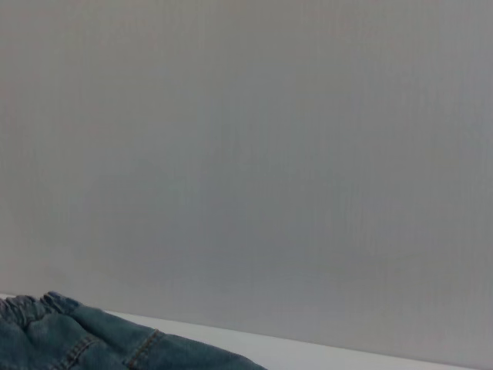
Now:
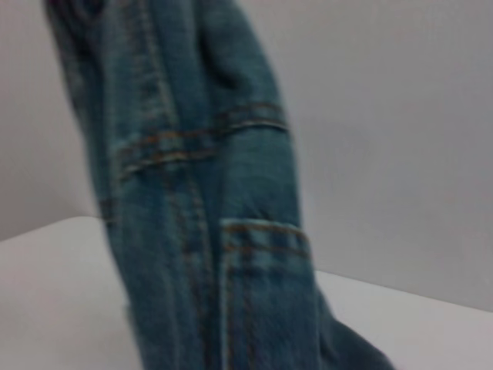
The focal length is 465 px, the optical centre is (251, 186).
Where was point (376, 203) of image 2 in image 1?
[117, 235]
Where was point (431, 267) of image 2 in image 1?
[161, 288]
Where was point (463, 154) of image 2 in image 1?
[178, 193]
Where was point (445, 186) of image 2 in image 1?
[167, 219]
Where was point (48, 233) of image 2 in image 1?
out of view
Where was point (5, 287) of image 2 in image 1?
out of view
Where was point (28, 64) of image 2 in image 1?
out of view
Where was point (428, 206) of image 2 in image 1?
[157, 236]
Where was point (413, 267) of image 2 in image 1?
[148, 289]
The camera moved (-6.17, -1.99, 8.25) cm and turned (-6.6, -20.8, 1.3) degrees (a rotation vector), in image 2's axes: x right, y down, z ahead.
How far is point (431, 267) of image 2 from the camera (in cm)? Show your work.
Match in image 1: (161, 288)
Lens distortion: small
Without the rotation = (161, 288) rotated by (6.6, 20.8, -1.3) degrees = (334, 232)
Disparity in x = 334 − 431 = -97 px
Pixels from centre = 334 − 251 = 83 px
Depth = (focal length × move right − pixels from centre × move ahead) ÷ disparity = (465 × (-6.17) − 83 × 8.25) ÷ (-97) = (-2869.05 − 684.75) ÷ (-97) = -3553.8 ÷ (-97) = 36.6 cm
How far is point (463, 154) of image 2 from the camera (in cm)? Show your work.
Match in image 1: (178, 193)
Lens distortion: small
Without the rotation = (178, 193) rotated by (6.6, 20.8, -1.3) degrees = (349, 138)
Disparity in x = 349 − 463 = -114 px
Pixels from centre = 349 − 251 = 98 px
Depth = (focal length × move right − pixels from centre × move ahead) ÷ disparity = (465 × (-6.17) − 98 × 8.25) ÷ (-114) = (-2869.05 − 808.5) ÷ (-114) = -3677.55 ÷ (-114) = 32.3 cm
